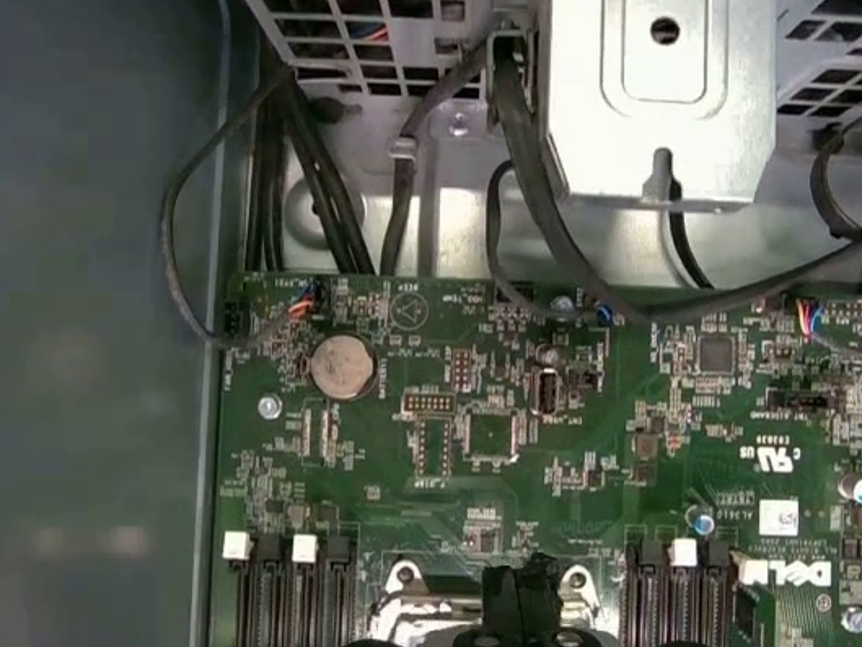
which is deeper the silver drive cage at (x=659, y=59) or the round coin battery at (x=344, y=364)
round coin battery
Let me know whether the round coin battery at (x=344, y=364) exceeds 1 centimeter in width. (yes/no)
yes
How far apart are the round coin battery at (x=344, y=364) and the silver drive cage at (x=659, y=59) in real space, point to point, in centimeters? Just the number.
12.7
